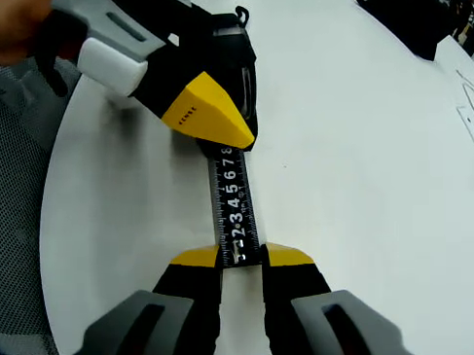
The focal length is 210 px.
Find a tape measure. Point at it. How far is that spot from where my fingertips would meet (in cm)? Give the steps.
Where the fingertips would meet: at (241, 242), depth: about 12.5 cm
Tape measure: at (233, 208), depth: about 12.5 cm
Ahead = object depth - fingertip depth = 12.5 - 12.5 = 0.0 cm
Right of the fingertips: about -0.6 cm
Down from the fingertips: about -2.4 cm
Total distance = sqrt(ahead^2 + right^2 + down^2) = sqrt(0.0^2 + (-0.6)^2 + (-2.4)^2) = 2.5 cm
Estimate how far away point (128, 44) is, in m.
0.079
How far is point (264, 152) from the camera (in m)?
0.160
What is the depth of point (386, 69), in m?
0.216
